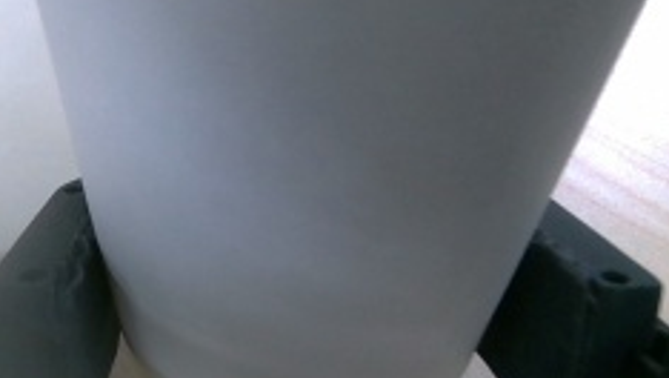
[request] For this image, determine the depth of the point at (x=584, y=282).
[reply] 3.0 in.
[request] what's the real distance the point at (x=204, y=293) to the point at (x=290, y=210)
[reply] 0.6 in.
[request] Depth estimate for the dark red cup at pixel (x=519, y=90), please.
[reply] I don't see the dark red cup anywhere in the frame.
